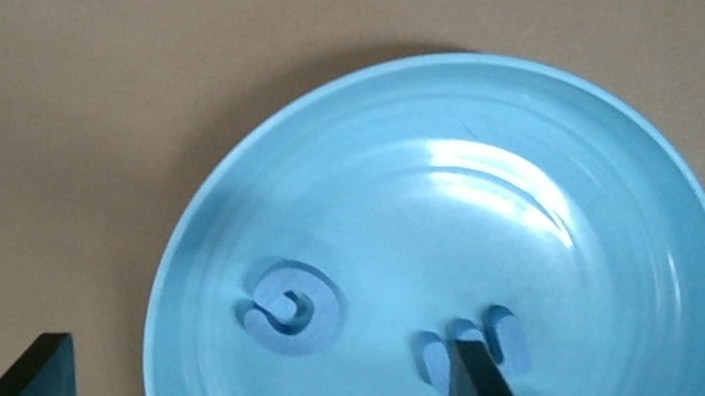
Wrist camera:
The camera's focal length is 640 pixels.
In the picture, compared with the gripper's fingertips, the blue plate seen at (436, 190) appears higher.
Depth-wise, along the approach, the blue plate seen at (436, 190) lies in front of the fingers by 6.3 cm.
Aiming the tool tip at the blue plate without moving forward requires 5.6 cm to the right and 3.5 cm up.
